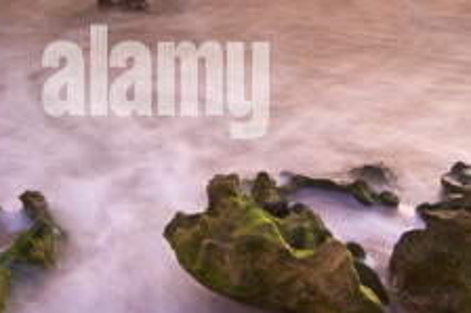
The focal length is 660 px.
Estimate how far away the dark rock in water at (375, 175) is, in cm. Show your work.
Endpoints: (349, 175), (394, 173)
Actual span ≈ 27.2 cm
Span in pixels = √((394 − 349)² + (175 − 173)²) = 45 px
Depth = focal length × actual span / span in pixels = 660 × 27.2 / 45 = 398.9 cm
